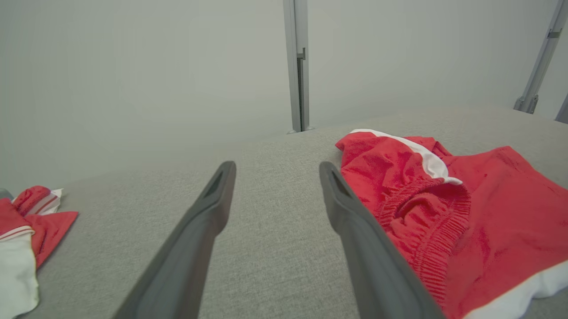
Out of the spot at pixel (151,170) and the spot at pixel (68,132), the one further from the camera is the spot at pixel (68,132).
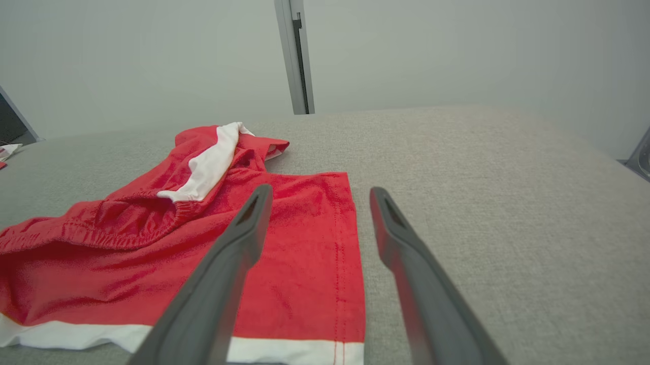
Out of the spot at pixel (133,118) and the spot at pixel (131,279), the one further from the camera is the spot at pixel (133,118).
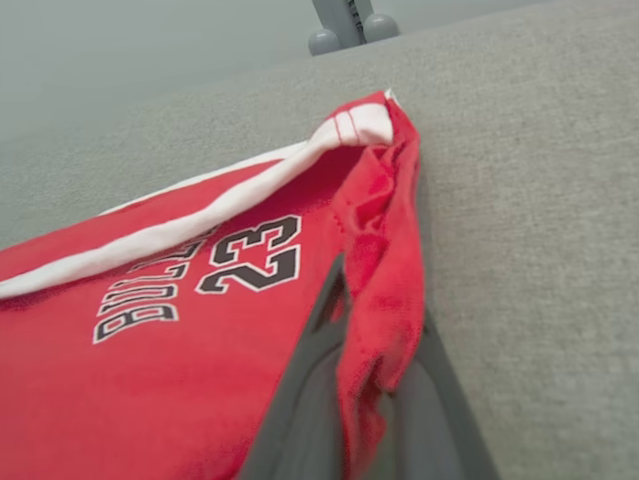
Out of the spot at pixel (615,443) and the red shorts at (18,393), the one further from the camera is the red shorts at (18,393).
